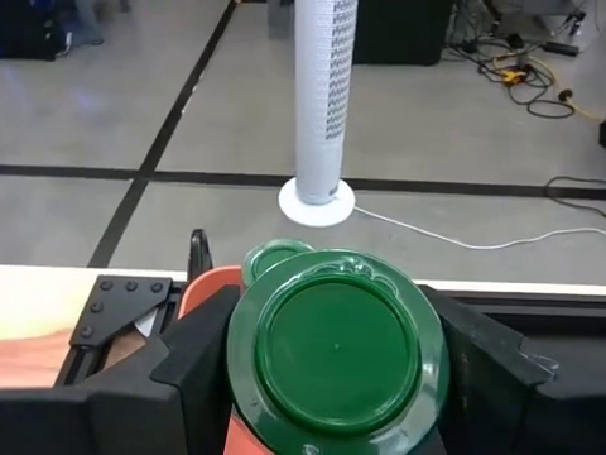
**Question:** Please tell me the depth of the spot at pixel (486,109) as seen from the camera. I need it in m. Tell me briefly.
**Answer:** 2.11 m from the camera.

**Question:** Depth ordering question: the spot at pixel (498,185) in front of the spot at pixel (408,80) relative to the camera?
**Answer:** yes

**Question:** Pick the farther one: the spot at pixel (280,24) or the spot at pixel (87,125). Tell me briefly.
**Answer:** The spot at pixel (280,24).

